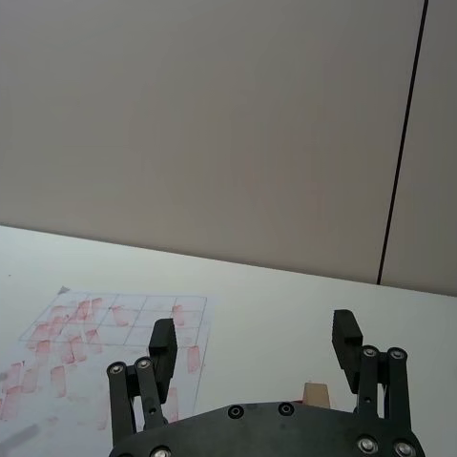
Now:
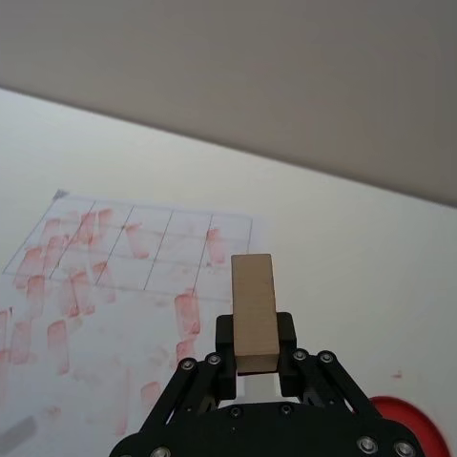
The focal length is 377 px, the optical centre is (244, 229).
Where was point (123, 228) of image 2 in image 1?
[110, 308]
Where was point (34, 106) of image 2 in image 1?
[46, 238]
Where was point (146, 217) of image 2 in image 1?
[127, 300]
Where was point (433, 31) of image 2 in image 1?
[305, 170]
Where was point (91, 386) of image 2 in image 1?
[81, 404]
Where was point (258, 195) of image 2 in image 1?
[210, 283]
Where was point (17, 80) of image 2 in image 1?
[35, 222]
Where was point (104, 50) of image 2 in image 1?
[102, 196]
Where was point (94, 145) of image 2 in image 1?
[90, 260]
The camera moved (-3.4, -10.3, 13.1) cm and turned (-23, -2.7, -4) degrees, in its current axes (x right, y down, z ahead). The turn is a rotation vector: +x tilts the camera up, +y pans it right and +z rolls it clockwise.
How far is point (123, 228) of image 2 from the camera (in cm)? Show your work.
Same point in image 1: (110, 308)
Lens distortion: small
With the camera's turn undone = (110, 308) rotated by (23, 2.7, 4) degrees = (130, 146)
Disparity in y = 146 − 228 = -82 px
Pixels from centre = 146 − 229 = -83 px
Depth = (focal length × move down − pixels from centre × move ahead) / disparity = (377 × (-10.3) − (-83) × 13.1) / (-82) = (-3883.1 − (-1087.3)) / (-82) = -2795.8 / (-82) = 34.1 cm
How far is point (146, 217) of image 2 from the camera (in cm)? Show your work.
Same point in image 1: (127, 300)
Lens distortion: small
With the camera's turn undone = (127, 300) rotated by (23, 2.7, 4) degrees = (146, 139)
Disparity in y = 139 − 217 = -78 px
Pixels from centre = 139 − 229 = -90 px
Depth = (focal length × move down − pixels from centre × move ahead) / disparity = (377 × (-10.3) − (-90) × 13.1) / (-78) = (-3883.1 − (-1179)) / (-78) = -2704.1 / (-78) = 34.7 cm
